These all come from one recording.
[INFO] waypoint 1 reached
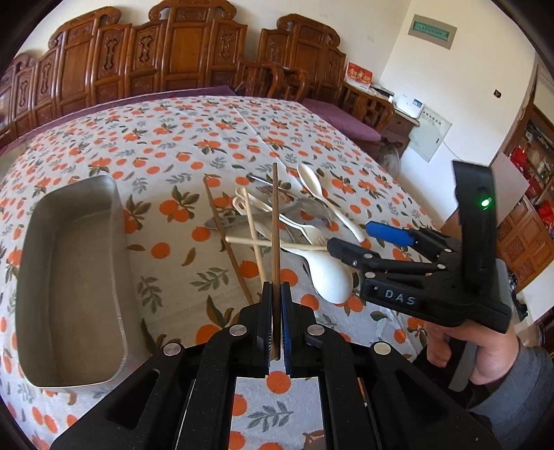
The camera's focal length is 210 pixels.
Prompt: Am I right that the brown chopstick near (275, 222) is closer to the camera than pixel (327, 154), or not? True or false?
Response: True

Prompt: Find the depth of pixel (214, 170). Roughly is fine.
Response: Approximately 0.31 m

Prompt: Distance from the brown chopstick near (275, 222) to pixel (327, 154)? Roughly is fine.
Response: Approximately 0.34 m

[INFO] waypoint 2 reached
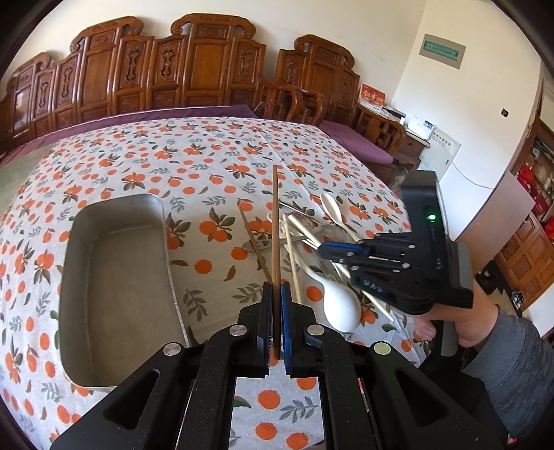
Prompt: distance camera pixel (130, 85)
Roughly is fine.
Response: Approximately 0.78 m

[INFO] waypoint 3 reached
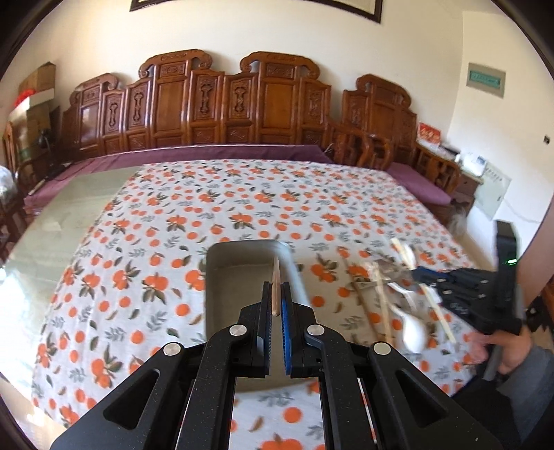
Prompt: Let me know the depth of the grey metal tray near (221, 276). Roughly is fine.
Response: Approximately 0.32 m

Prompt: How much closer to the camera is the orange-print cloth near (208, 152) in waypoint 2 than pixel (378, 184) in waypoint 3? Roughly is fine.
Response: 0.27 m

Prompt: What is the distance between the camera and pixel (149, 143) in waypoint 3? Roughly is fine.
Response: Approximately 1.15 m

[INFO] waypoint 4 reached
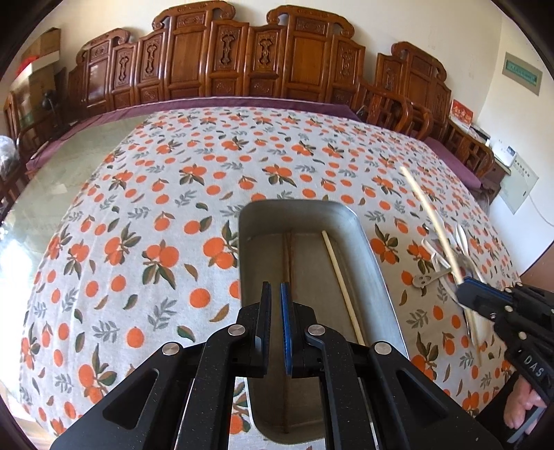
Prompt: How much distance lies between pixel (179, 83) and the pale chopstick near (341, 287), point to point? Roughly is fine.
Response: Approximately 1.37 m

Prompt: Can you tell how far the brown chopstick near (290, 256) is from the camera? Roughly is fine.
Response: Approximately 0.24 m

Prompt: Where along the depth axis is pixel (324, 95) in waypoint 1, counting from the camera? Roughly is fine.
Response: Approximately 1.34 m

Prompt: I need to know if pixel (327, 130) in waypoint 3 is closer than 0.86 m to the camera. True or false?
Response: False

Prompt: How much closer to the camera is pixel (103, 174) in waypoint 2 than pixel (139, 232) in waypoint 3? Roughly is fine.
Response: 0.07 m

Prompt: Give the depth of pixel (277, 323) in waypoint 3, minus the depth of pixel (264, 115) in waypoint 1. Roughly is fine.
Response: -0.24 m

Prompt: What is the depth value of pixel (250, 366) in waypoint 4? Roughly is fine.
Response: Approximately 0.07 m

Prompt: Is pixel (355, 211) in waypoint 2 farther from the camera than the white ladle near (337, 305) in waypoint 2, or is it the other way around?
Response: Pixel (355, 211) in waypoint 2

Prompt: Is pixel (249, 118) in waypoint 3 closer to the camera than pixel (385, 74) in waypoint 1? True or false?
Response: True

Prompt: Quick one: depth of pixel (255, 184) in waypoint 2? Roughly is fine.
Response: Approximately 0.38 m

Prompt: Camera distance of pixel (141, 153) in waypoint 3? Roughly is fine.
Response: Approximately 1.07 m

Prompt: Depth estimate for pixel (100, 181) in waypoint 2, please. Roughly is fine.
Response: Approximately 0.29 m

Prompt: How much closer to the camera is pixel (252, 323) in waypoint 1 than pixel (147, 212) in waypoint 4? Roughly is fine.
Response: 0.17 m

